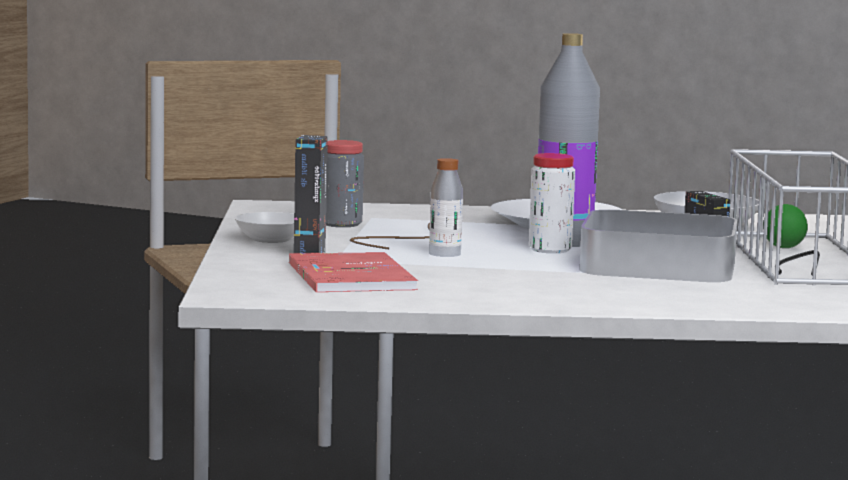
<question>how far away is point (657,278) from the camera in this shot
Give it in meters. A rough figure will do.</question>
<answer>2.7</answer>
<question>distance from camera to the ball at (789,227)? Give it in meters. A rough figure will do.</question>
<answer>3.0</answer>
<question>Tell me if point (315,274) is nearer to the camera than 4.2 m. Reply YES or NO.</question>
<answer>YES.</answer>
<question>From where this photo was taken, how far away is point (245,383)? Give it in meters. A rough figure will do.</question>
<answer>4.9</answer>
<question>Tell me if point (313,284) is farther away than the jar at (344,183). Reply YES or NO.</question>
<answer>NO.</answer>
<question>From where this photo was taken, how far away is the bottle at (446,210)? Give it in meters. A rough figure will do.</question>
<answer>2.8</answer>
